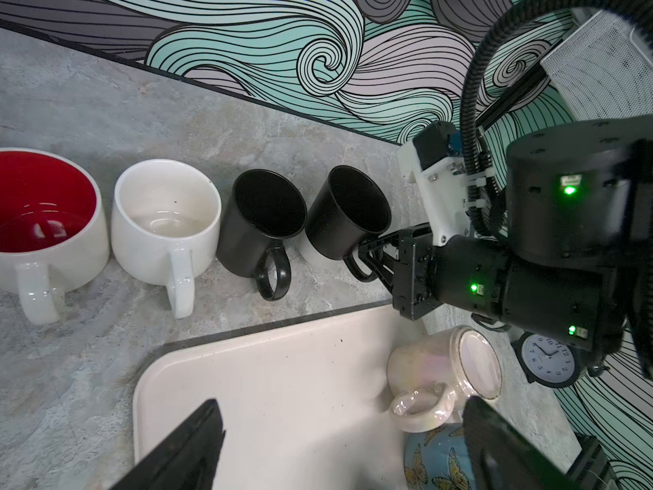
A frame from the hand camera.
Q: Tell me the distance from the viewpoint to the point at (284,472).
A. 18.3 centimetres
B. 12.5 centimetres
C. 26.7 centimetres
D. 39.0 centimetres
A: C. 26.7 centimetres
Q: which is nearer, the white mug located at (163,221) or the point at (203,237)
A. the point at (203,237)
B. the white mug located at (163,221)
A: A. the point at (203,237)
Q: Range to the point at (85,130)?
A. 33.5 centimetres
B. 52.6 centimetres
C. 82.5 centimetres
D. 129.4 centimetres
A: A. 33.5 centimetres
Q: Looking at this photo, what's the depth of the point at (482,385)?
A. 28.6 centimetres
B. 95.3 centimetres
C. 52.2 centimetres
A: A. 28.6 centimetres
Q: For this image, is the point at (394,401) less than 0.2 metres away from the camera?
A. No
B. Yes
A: A. No
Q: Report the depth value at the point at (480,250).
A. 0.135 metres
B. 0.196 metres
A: B. 0.196 metres
